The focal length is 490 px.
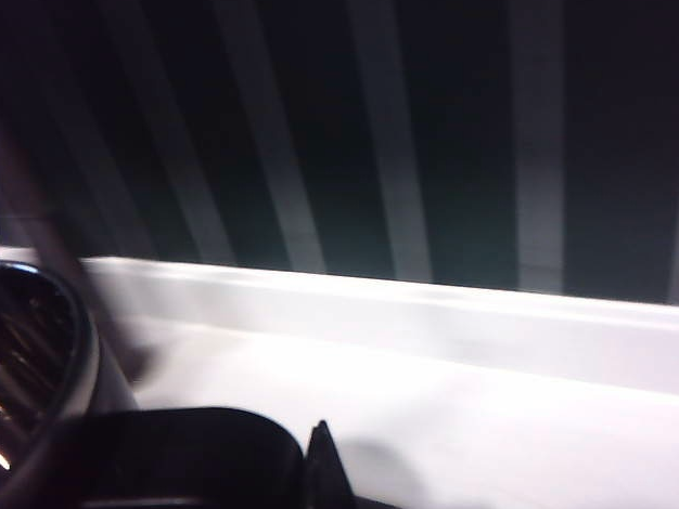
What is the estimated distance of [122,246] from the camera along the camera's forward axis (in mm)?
416

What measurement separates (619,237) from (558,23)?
0.12 meters

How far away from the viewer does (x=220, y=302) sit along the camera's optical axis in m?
0.40

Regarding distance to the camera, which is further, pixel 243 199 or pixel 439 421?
pixel 243 199

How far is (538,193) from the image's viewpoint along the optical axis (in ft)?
0.87

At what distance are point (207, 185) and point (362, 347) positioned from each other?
160mm

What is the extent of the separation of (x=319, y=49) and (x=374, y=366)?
21.2 cm

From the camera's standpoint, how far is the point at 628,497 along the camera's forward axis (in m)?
0.24

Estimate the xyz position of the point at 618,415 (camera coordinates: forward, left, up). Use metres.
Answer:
(0.285, -0.162, -0.093)

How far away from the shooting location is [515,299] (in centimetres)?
30.2

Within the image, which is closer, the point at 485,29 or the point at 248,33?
the point at 485,29

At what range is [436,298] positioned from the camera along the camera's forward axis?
31.9 cm

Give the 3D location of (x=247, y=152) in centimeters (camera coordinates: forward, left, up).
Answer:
(31.8, 5.9, 6.6)

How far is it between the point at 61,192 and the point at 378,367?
289 millimetres

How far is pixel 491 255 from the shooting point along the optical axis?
11.64 inches

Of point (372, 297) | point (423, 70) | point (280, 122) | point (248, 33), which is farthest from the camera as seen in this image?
point (372, 297)

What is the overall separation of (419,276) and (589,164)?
0.12 m

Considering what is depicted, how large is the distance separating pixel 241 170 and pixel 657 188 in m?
0.24

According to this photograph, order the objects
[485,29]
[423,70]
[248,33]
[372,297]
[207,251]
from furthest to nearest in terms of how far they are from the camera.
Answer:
[207,251] > [372,297] > [248,33] > [423,70] > [485,29]

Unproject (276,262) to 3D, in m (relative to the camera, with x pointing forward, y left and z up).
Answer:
(0.365, 0.047, -0.006)

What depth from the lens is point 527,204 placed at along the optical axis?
27.0 centimetres

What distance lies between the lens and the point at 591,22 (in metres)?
0.21

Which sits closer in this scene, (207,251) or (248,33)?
(248,33)
